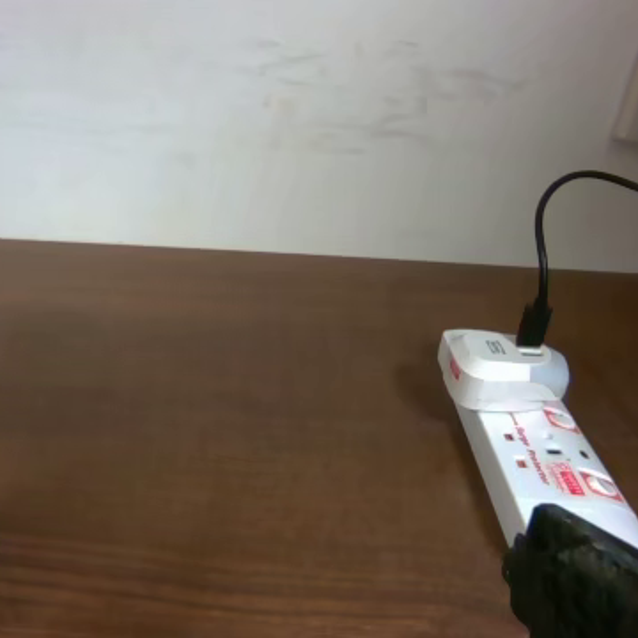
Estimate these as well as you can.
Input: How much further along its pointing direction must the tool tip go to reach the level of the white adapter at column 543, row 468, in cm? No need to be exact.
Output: I'd say 18 centimeters.
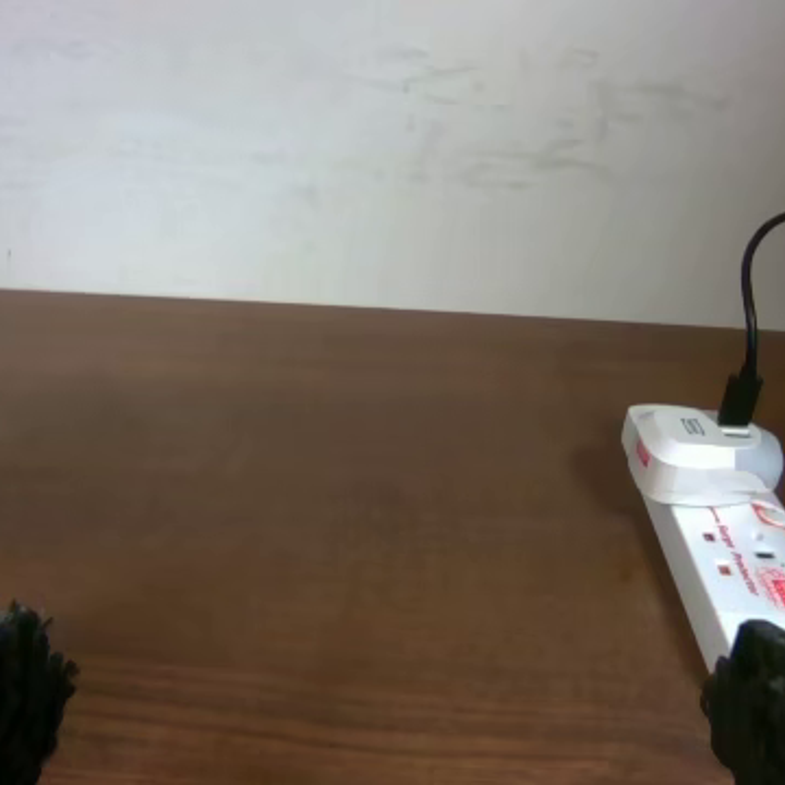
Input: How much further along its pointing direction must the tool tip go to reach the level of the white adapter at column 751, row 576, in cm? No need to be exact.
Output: I'd say 18 centimeters.
